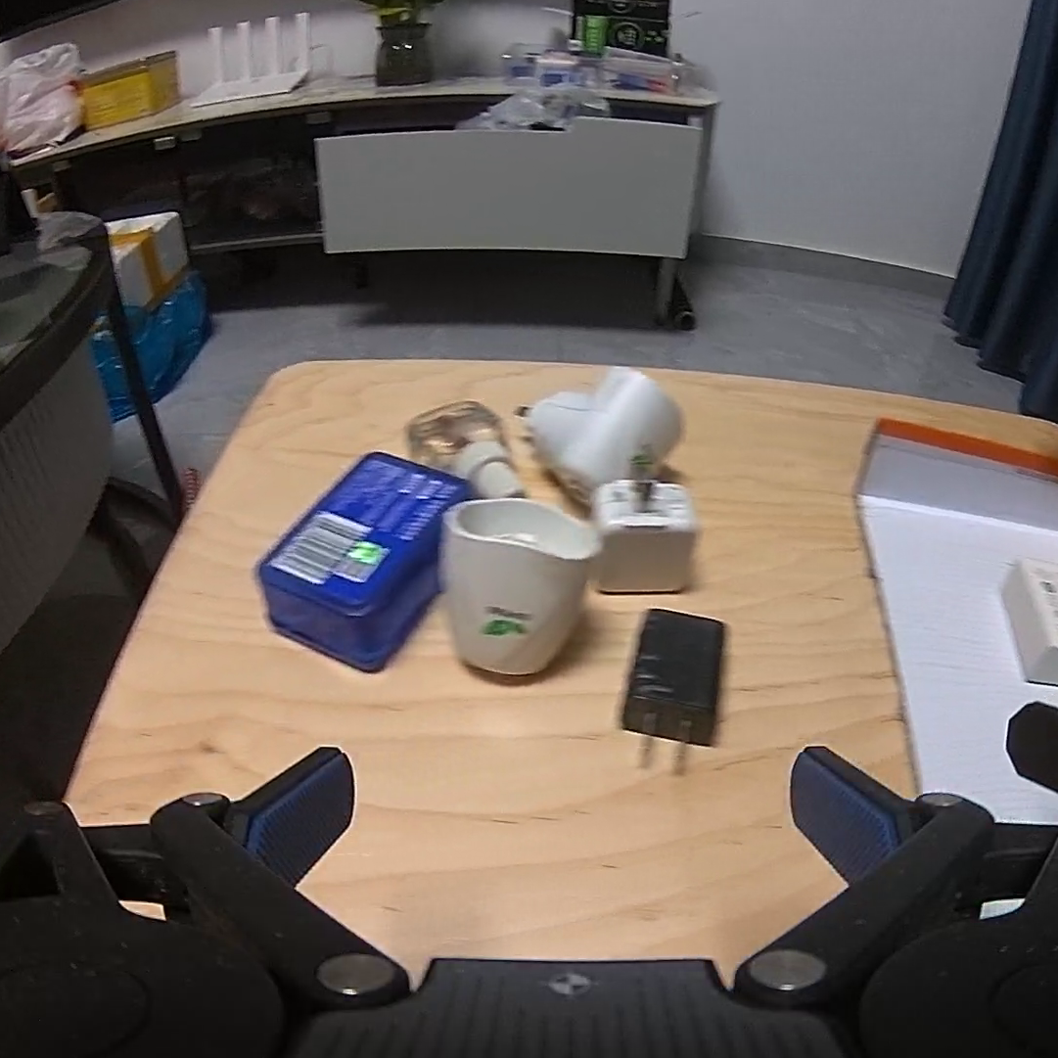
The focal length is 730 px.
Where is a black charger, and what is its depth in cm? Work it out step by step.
Location: (673, 675)
Endpoints: (665, 740), (688, 614)
Apparent size = sqrt((688 - 665)^2 + (740 - 614)^2) = 128 px
True size: about 4.6 cm
Distance = focal length * true size / apparent size = 730 * 4.6 / 128 = 26.2 cm
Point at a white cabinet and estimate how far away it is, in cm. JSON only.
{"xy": [509, 186], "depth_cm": 95.4}
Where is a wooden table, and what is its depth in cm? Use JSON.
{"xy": [401, 763], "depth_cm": 23.6}
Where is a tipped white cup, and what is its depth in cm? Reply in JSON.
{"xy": [613, 426], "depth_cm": 29.9}
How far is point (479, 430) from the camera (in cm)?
32.1
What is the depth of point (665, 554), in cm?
27.9
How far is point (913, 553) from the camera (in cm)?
32.4
